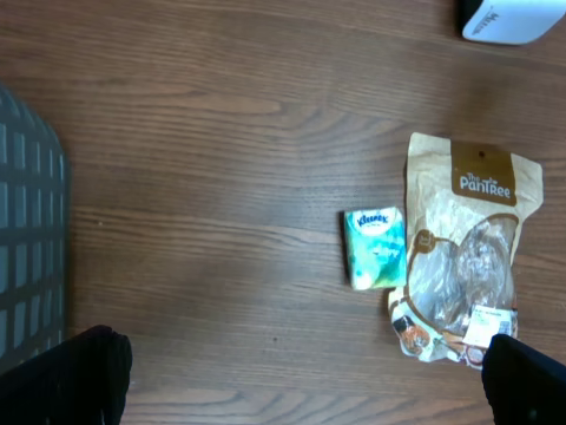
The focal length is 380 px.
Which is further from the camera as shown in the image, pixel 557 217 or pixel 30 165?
pixel 557 217

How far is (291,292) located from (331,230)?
7.3cm

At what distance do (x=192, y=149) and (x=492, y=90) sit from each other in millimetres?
326

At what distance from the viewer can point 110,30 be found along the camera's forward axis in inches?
14.67

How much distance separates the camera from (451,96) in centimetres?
40.1

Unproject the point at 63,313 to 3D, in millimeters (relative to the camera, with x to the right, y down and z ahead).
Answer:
(-193, 89, 346)

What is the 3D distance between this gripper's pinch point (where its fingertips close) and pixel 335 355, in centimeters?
31.1

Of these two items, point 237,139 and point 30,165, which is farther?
point 237,139

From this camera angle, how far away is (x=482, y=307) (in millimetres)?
359

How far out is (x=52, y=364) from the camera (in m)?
0.07

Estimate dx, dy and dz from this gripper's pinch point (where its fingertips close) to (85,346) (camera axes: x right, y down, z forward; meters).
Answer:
(-0.046, -0.005, -0.012)

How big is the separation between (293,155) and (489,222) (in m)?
0.21

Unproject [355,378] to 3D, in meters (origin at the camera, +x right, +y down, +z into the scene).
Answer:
(0.074, 0.168, 0.383)

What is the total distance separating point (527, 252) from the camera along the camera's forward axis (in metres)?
0.40

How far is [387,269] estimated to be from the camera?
0.35 meters

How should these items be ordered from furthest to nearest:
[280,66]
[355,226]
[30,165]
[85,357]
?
[280,66] → [355,226] → [30,165] → [85,357]

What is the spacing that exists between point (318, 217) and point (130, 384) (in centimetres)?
23.8

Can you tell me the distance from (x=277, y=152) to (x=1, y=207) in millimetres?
227

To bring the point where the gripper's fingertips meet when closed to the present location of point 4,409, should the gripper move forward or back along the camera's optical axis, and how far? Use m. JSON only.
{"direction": "back", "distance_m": 0.033}

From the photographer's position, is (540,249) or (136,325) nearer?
(136,325)

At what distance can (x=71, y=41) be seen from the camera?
1.211ft

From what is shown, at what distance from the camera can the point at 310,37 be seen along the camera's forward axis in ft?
1.28

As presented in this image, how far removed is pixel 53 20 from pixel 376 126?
32.6 cm

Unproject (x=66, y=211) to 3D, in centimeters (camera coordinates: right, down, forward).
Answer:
(-19.6, -0.1, 35.6)

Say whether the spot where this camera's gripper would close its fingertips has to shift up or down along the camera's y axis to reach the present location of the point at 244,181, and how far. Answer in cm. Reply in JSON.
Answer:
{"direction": "up", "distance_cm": 6.5}

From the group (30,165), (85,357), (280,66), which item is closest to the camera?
(85,357)

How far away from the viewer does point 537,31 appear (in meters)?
0.38
